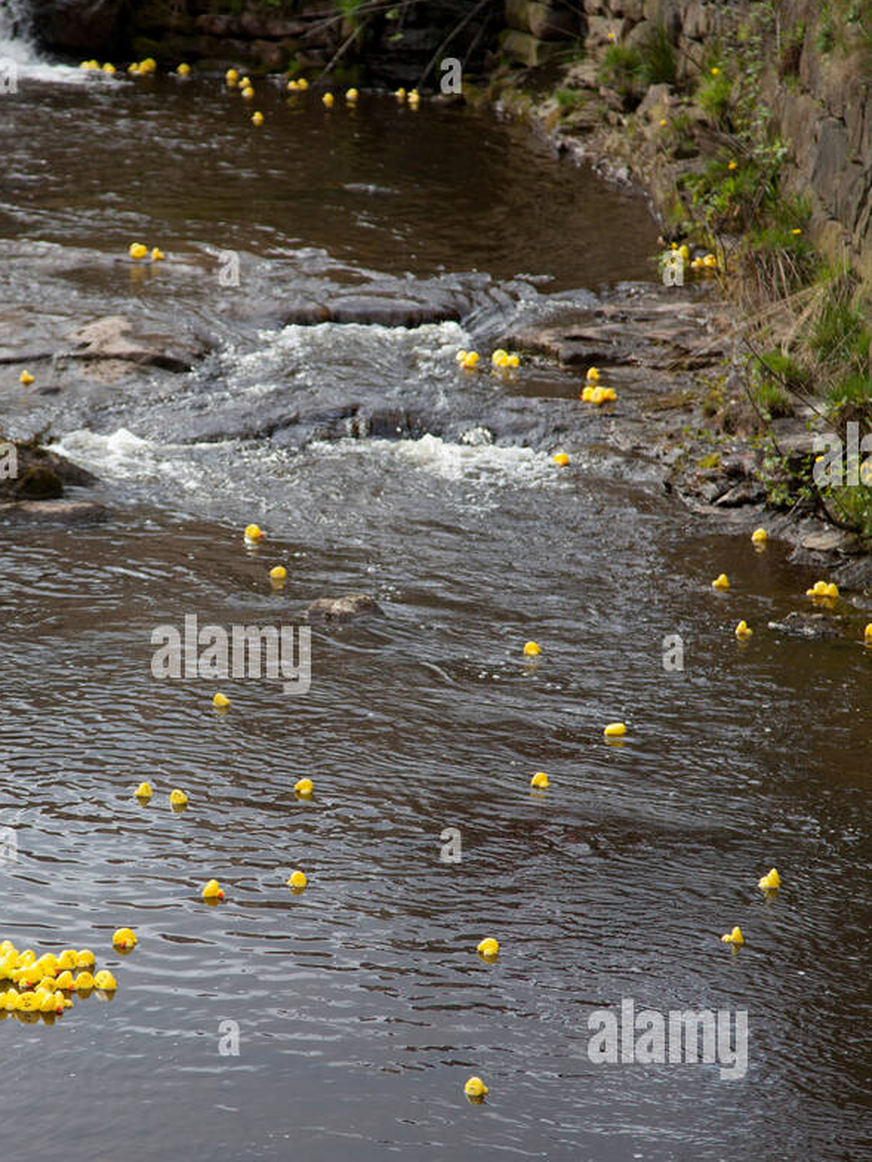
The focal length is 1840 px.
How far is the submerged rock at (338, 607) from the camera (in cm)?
924.2
